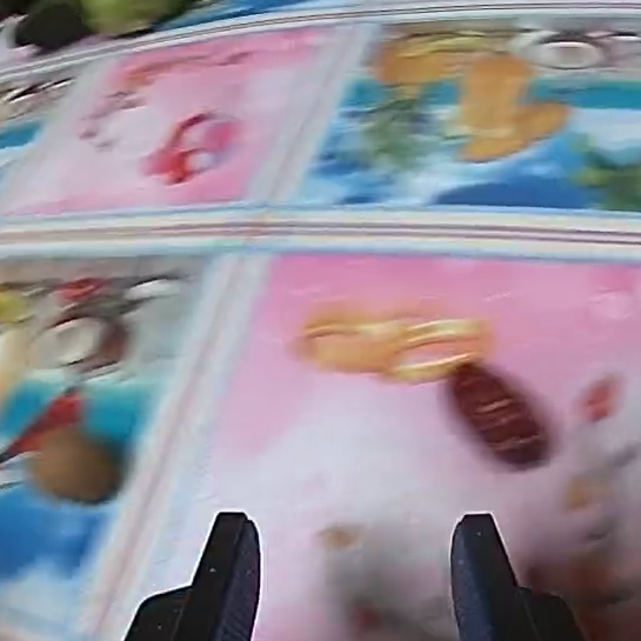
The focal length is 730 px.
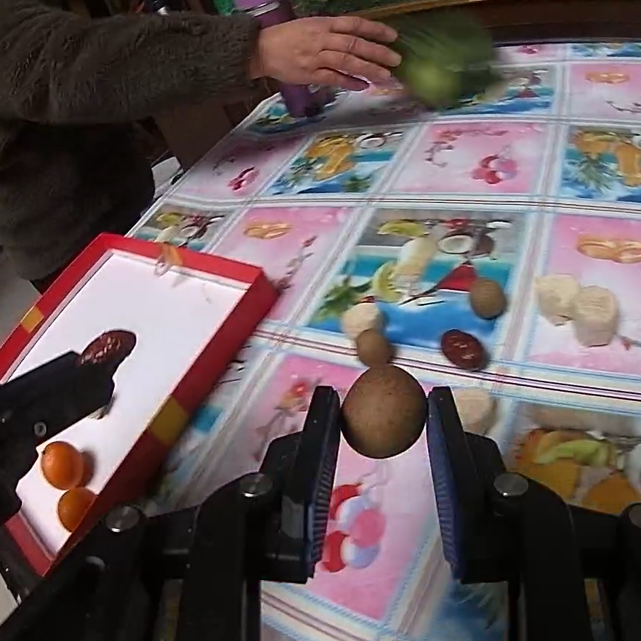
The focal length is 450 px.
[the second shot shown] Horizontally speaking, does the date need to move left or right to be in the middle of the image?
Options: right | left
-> right
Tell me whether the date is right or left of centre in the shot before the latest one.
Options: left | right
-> right
